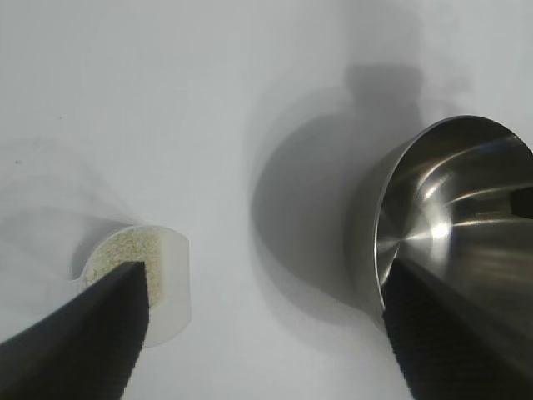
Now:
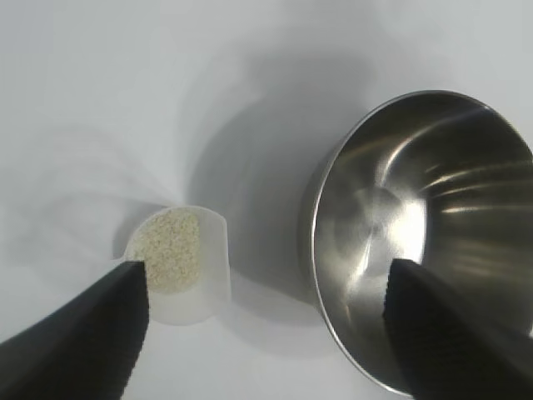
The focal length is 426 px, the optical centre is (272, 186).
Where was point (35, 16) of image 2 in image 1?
out of view
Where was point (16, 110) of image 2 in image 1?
out of view
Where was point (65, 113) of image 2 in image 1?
[25, 129]
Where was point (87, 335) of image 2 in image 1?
on the gripper
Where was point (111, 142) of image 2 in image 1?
[72, 159]
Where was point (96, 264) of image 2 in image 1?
[52, 284]
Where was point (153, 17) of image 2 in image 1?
[120, 36]
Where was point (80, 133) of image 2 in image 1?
[40, 149]
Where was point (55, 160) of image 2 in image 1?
[12, 176]
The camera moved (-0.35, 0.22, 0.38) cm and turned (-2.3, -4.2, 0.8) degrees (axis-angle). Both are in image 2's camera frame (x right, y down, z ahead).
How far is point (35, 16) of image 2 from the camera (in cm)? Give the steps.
In image 1: out of view, so can't triangulate
Estimated depth ≈ 30.6 cm
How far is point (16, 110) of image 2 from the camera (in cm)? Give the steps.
In image 1: out of view, so can't triangulate
Estimated depth ≈ 30.1 cm
